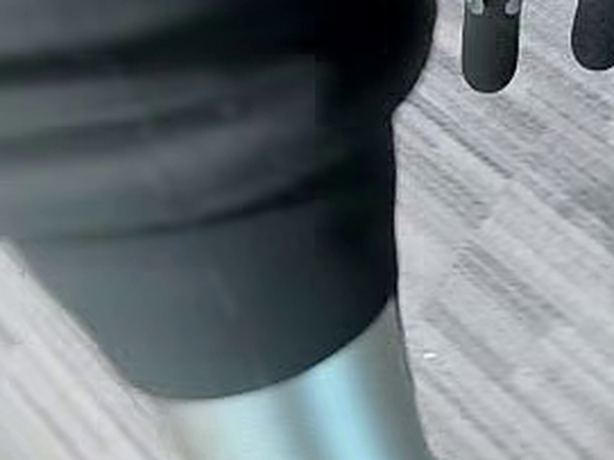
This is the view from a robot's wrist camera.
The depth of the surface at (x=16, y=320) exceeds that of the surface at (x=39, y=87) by 38.7 inches.
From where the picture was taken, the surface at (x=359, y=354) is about 2.8 inches away.
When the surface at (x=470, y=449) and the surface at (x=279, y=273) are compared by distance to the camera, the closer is the surface at (x=279, y=273).
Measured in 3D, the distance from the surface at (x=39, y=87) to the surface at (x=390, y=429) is 2.0 inches.
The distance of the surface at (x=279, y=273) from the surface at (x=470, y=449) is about 24.2 inches.
